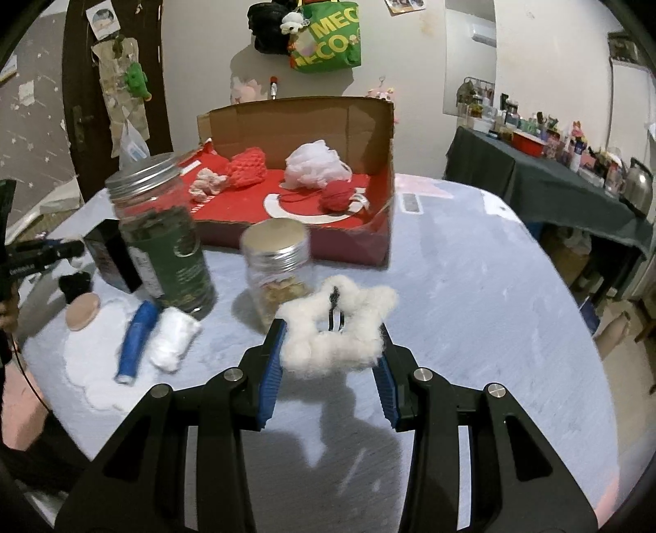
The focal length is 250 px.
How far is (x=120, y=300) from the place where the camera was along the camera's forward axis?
19.7 cm

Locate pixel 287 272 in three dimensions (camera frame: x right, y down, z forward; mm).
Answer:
(-21, 6, 138)

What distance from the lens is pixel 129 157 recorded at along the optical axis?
0.98 metres

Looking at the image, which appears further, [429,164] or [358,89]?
[429,164]

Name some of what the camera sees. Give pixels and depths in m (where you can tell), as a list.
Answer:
- cardboard box (381, 135): 0.375 m
- small jar (279, 270): 0.136 m
- table (471, 287): 0.207 m
- fluffy white star (336, 328)

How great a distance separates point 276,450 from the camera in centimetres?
11.0

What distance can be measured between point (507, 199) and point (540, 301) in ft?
2.02

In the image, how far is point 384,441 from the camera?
11.3cm

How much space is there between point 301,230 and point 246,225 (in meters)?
0.09

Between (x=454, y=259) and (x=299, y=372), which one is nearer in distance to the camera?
(x=299, y=372)

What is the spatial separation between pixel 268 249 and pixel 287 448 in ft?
0.37

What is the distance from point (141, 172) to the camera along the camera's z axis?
11.2cm

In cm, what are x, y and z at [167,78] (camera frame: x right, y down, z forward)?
(-107.4, -123.9, 112.0)

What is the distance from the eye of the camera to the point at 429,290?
8.12 inches

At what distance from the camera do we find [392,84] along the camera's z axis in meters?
1.02

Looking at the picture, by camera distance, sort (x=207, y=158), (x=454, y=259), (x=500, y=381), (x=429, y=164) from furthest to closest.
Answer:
(x=429, y=164)
(x=207, y=158)
(x=454, y=259)
(x=500, y=381)

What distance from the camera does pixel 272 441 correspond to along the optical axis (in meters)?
0.11

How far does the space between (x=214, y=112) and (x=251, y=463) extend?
21.04 inches
